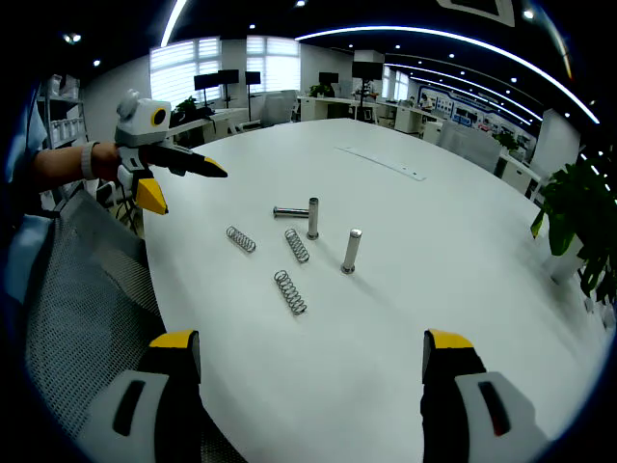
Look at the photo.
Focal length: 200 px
The pins seen at (311, 218) has a depth from the camera of 263 mm.
The depth of pixel (245, 349) is 167 mm.
When pixel (179, 234) and pixel (331, 103) are compared by camera distance, the farther is pixel (331, 103).
